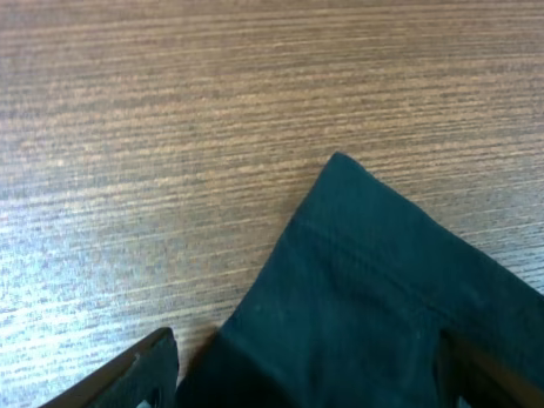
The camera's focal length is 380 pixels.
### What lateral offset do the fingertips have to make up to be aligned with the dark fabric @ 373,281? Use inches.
0.8 inches to the right, more or less.

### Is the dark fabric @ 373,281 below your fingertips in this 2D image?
No.

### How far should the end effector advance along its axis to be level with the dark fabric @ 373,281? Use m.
I'd say 0.023 metres.

